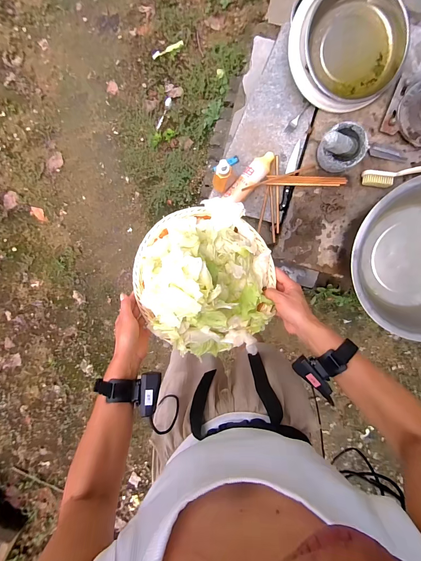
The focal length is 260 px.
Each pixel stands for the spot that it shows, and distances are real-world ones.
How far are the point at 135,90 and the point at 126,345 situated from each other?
1.489m

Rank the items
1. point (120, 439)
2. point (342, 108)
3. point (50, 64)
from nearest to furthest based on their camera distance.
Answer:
point (120, 439)
point (342, 108)
point (50, 64)

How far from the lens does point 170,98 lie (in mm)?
1352

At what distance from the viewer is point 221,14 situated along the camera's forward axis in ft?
4.167

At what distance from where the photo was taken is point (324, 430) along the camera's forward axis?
1473 mm

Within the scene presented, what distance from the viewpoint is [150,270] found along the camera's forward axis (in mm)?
473

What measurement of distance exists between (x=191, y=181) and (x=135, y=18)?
36.12 inches

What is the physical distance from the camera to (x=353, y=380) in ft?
1.318

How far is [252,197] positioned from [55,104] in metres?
1.350

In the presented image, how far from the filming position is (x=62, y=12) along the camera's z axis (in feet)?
4.523

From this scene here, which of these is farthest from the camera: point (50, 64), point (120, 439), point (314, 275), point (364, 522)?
point (50, 64)

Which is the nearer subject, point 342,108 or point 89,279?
point 342,108

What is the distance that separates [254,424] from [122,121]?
157.5cm

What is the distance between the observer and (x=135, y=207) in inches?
57.58

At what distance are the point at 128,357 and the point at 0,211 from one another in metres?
1.572

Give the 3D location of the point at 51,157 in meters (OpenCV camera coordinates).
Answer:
(-0.889, -0.692, 1.459)

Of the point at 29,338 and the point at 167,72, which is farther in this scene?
the point at 29,338

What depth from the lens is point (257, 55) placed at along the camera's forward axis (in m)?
0.798

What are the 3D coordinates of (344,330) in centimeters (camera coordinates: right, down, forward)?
(70.3, 26.1, 136.5)

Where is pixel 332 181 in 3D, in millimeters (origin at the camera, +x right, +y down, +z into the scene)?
(369, -297, 784)

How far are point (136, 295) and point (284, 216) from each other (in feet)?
1.735

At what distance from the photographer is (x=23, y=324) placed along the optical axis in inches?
61.53

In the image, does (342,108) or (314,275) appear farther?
(314,275)
